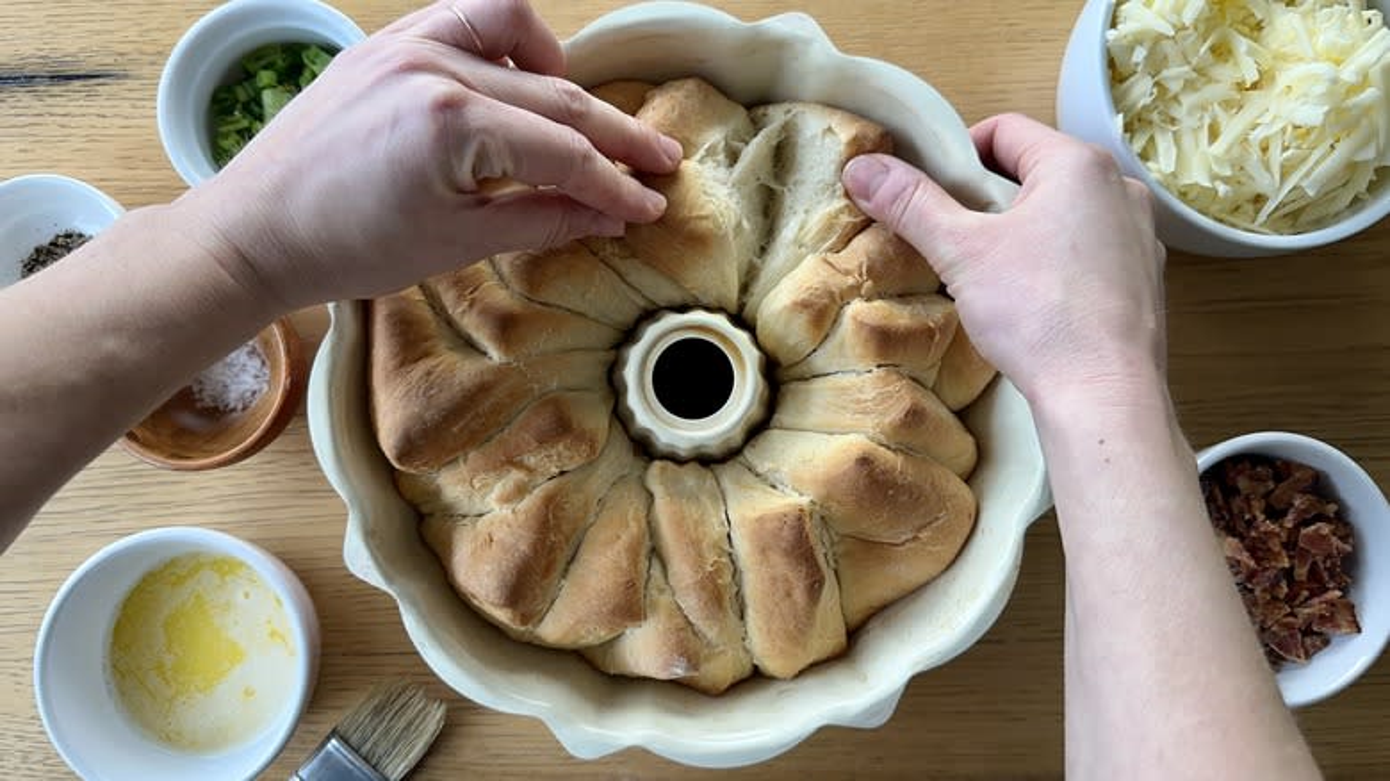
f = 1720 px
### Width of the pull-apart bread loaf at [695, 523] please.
0.216 metres

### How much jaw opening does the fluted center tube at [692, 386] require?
0.055 metres

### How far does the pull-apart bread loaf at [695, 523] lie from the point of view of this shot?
0.603 metres

